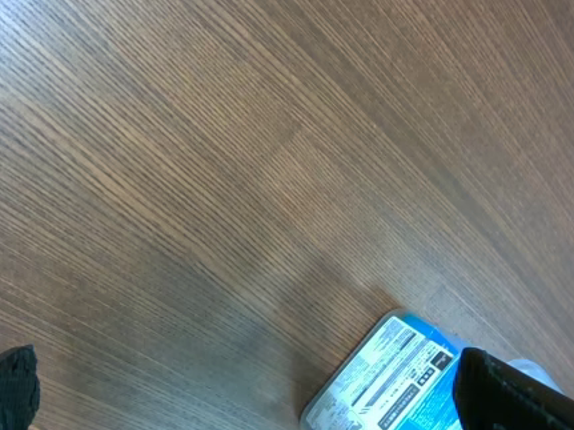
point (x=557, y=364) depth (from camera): 40 cm
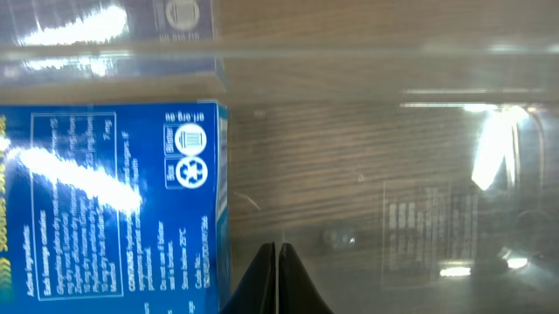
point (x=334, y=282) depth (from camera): 12 cm
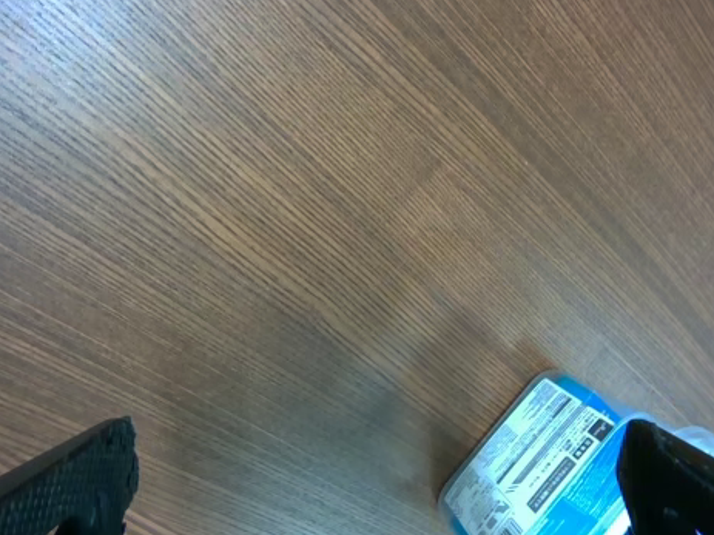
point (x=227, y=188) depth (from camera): 22 cm
